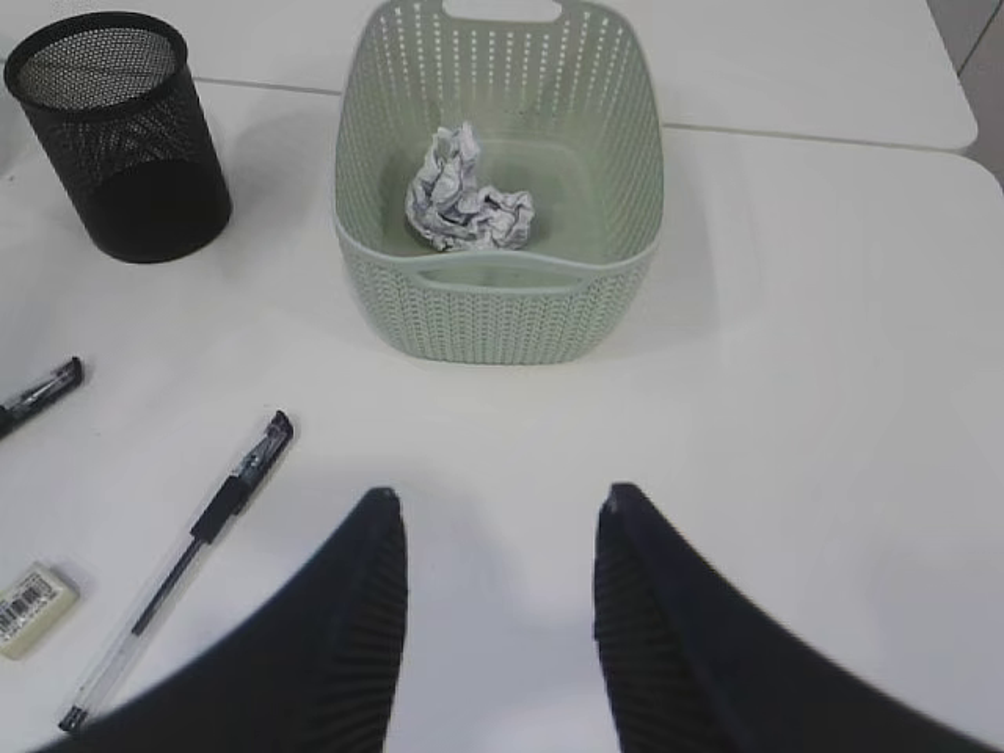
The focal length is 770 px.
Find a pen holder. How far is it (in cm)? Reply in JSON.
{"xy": [118, 135], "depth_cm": 36.4}
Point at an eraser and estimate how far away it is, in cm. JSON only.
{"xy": [33, 604], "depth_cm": 30.9}
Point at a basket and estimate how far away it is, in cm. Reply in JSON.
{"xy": [504, 306], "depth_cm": 33.8}
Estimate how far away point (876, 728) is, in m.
0.061
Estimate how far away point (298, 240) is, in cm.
44.7
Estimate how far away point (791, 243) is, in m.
0.459
